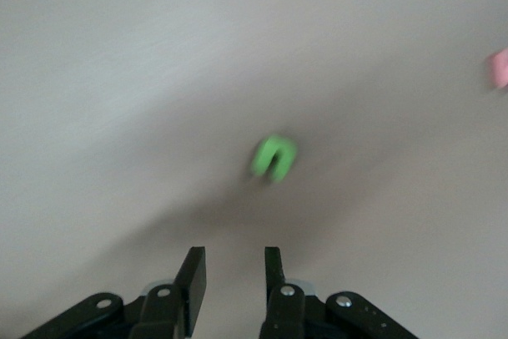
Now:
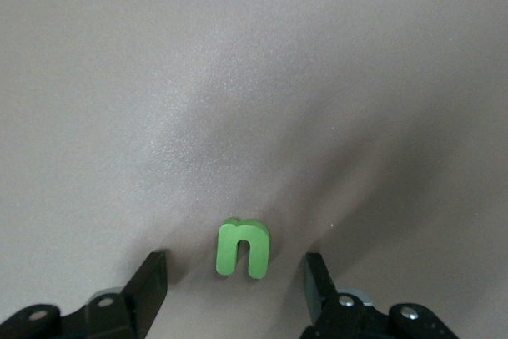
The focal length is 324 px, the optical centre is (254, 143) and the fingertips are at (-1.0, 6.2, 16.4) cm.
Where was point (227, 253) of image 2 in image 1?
[264, 159]
